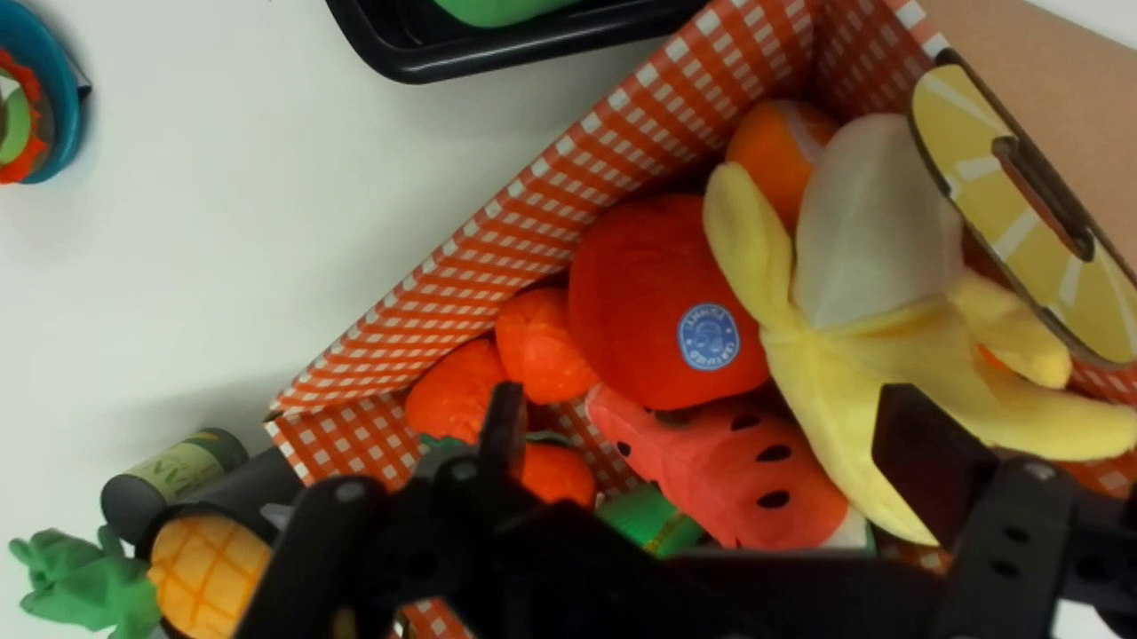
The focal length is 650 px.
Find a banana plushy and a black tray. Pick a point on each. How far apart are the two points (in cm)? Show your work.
Banana plushy: at (878, 316), depth ≈ 17.0 cm
Black tray: at (416, 45), depth ≈ 29.5 cm
Difference across the image ≈ 19.4 cm
Depth difference = 29.5 − 17.0 = 12.5 cm
Distance = √(difference across the image² + depth difference²) = √(19.4² + 12.5²) = 23.1 cm
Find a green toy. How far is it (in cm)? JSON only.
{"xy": [92, 593], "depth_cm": 29.4}
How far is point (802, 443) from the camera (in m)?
0.22
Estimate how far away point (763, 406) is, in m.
0.25
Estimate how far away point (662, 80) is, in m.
0.19
